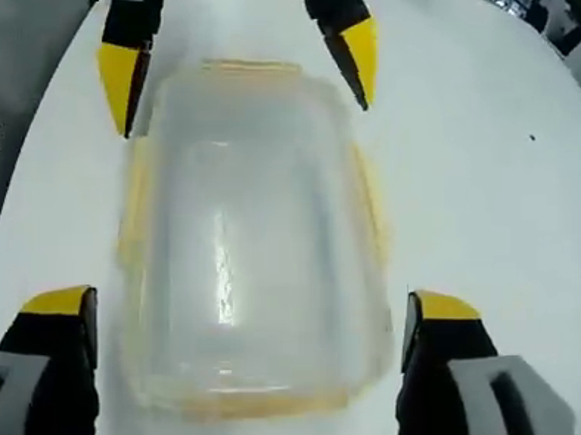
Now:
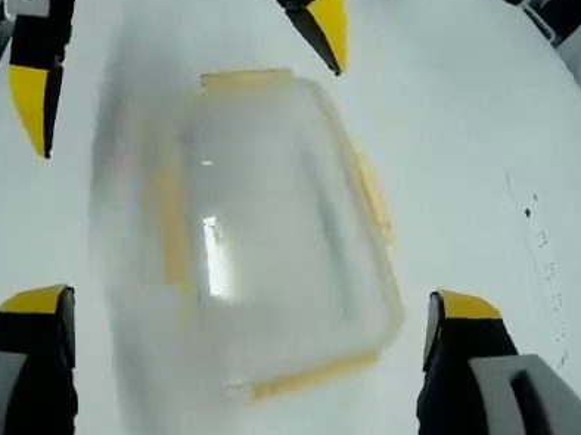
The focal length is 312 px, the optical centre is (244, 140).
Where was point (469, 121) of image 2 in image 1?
[477, 71]
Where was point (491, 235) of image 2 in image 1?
[501, 141]
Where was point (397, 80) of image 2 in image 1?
[419, 35]
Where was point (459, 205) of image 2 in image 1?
[472, 113]
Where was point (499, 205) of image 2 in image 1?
[505, 125]
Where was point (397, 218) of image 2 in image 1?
[425, 105]
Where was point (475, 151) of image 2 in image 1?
[482, 88]
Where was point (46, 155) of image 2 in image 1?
moved
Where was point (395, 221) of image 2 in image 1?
[424, 106]
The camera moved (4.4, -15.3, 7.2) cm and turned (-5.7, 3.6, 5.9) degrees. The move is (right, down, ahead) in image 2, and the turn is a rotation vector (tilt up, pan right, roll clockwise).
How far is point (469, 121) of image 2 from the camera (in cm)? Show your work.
Match in image 1: (477, 71)
Lens distortion: too large to triangulate
Depth ≈ 29.9 cm
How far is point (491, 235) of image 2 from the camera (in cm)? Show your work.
Match in image 1: (501, 141)
Lens distortion: too large to triangulate
Depth ≈ 22.6 cm
